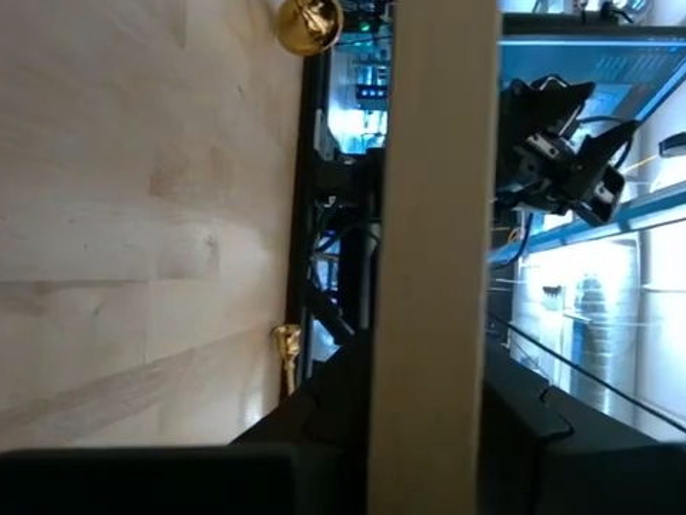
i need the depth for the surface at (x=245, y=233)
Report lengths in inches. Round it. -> 18
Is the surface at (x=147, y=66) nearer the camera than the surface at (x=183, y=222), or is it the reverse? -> surface at (x=147, y=66)
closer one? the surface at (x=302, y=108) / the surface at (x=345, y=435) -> surface at (x=345, y=435)
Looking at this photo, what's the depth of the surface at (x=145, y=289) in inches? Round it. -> 11
